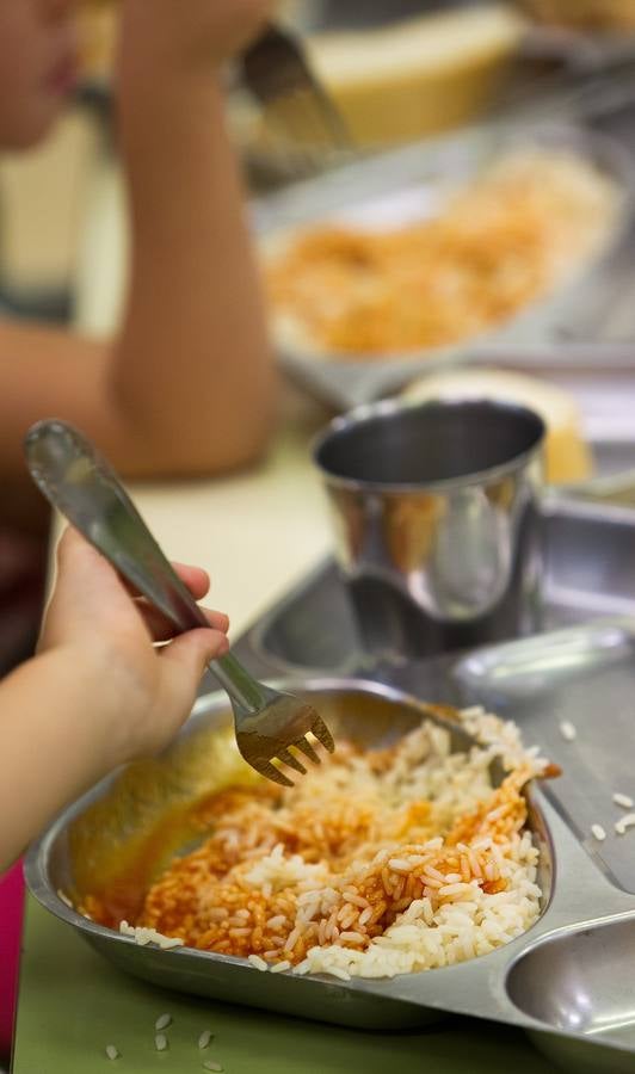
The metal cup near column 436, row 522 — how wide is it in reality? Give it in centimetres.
The metal cup near column 436, row 522: about 7.0 cm.
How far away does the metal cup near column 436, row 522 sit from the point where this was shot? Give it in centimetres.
Around 72.3 cm.
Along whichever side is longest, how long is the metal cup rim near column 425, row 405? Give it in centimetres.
Roughly 8.0 cm at its longest.
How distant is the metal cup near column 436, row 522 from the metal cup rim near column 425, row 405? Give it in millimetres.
Around 70 mm, point to point.
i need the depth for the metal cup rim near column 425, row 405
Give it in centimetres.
Depth: 77.9 cm.
